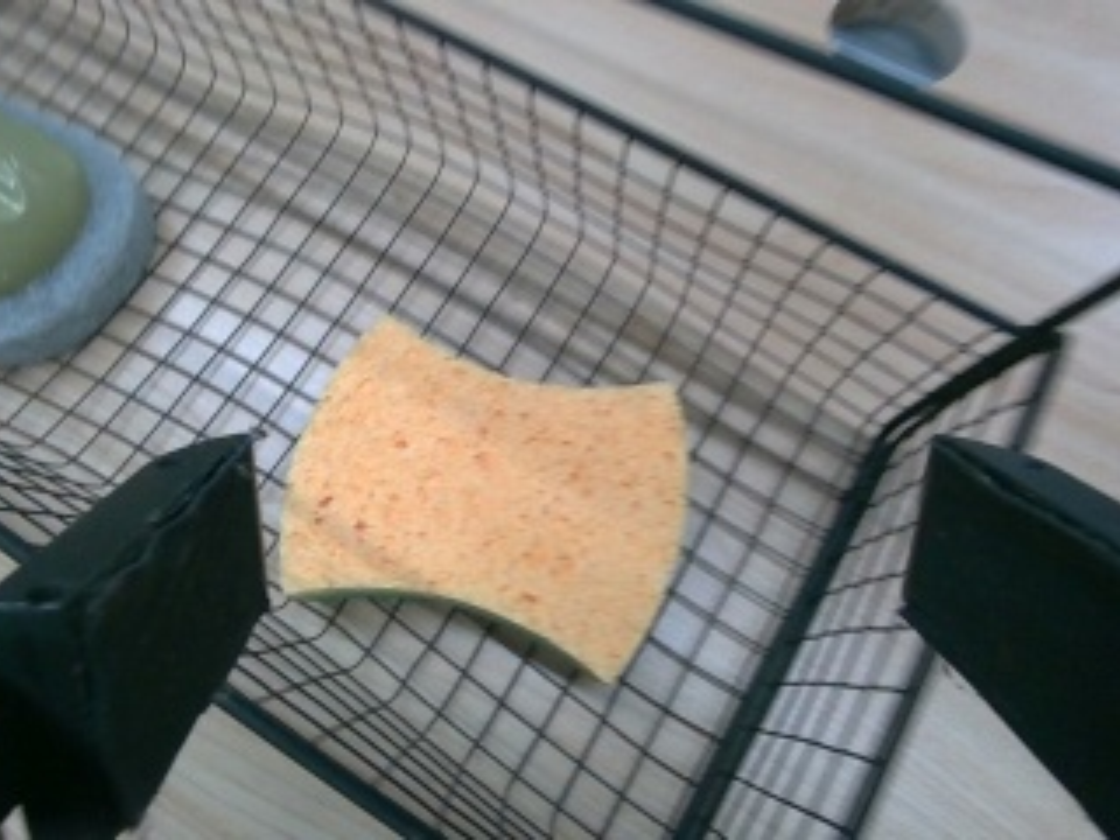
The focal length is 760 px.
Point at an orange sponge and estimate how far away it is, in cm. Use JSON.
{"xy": [498, 488], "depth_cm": 21.0}
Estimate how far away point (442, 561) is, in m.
0.204
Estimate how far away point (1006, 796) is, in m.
0.193
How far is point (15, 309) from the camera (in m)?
0.218
